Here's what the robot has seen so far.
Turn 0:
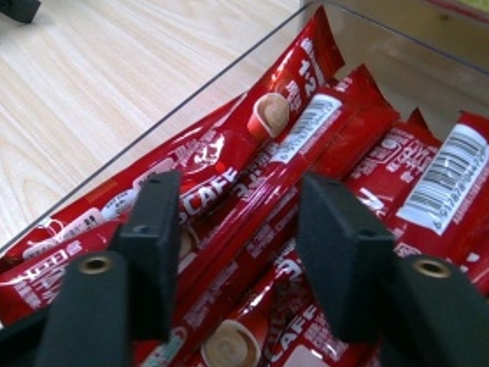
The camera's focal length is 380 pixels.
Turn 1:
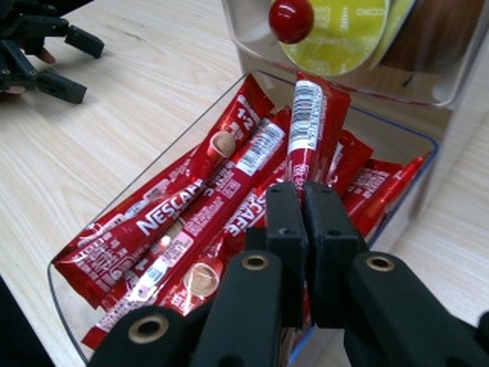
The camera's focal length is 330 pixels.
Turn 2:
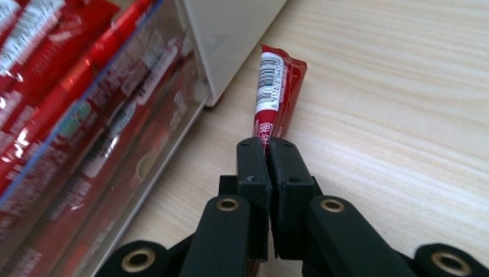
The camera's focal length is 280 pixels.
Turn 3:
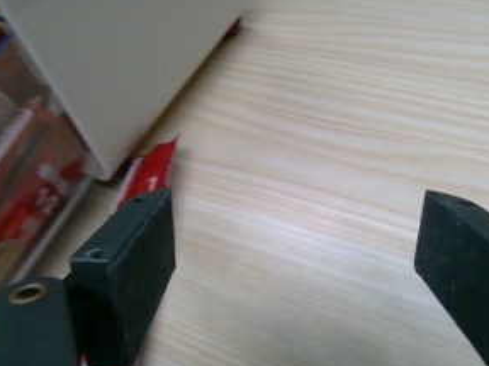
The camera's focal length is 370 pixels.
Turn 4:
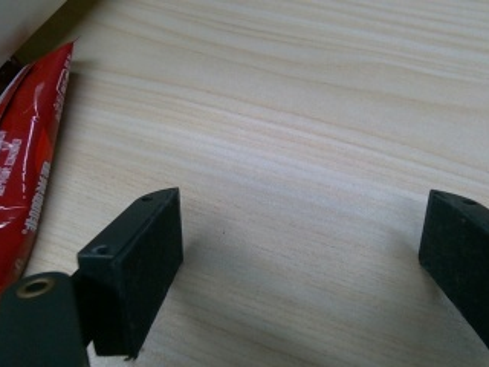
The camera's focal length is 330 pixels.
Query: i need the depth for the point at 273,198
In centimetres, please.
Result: 11.1 centimetres
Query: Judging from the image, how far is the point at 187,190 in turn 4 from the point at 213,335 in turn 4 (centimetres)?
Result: 4.7 centimetres
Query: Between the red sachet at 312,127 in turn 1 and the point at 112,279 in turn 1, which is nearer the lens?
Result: the red sachet at 312,127 in turn 1
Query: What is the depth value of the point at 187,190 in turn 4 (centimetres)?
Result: 11.5 centimetres
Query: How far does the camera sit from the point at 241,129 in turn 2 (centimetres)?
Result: 15.2 centimetres
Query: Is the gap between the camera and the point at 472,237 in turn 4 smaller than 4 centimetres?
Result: no
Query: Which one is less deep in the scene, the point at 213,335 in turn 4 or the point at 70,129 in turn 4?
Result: the point at 213,335 in turn 4
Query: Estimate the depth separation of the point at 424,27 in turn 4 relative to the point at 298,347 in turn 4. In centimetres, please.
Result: 5.8 centimetres
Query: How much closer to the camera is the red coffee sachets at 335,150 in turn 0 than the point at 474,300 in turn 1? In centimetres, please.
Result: 5.7 centimetres
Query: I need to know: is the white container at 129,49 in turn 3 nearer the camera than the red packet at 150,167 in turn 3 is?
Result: yes
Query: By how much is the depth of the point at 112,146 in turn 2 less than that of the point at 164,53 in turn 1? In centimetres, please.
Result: 32.0 centimetres
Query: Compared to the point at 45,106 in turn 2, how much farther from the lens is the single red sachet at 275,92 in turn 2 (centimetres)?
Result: 4.7 centimetres
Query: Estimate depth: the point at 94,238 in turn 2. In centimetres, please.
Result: 10.1 centimetres
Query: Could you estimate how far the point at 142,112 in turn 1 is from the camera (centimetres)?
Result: 34.4 centimetres
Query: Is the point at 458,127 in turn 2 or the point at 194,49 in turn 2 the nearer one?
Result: the point at 194,49 in turn 2
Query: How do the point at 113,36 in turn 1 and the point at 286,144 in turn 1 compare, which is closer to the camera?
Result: the point at 286,144 in turn 1
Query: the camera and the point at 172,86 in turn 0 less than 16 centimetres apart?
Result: no
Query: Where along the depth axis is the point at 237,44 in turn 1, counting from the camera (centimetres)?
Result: 18.0 centimetres
